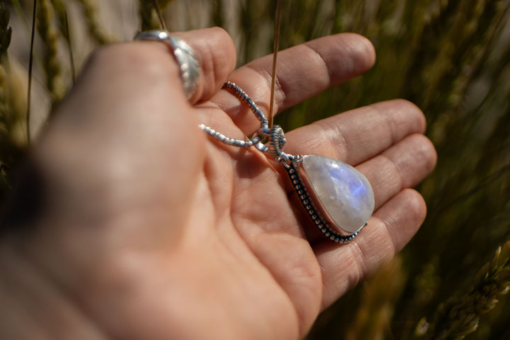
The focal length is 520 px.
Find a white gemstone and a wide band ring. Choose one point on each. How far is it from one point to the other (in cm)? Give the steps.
White gemstone: at (341, 191), depth ≈ 16.8 cm
Wide band ring: at (180, 57), depth ≈ 14.1 cm
Difference across the image ≈ 6.1 cm
Depth difference = 16.8 - 14.1 = 2.7 cm
Straight-line distance = √(difference across the image² + depth difference²) = √(6.1² + 2.7²) = 6.7 cm
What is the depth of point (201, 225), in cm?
13.8
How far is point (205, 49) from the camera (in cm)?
15.2
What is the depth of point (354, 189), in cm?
17.1
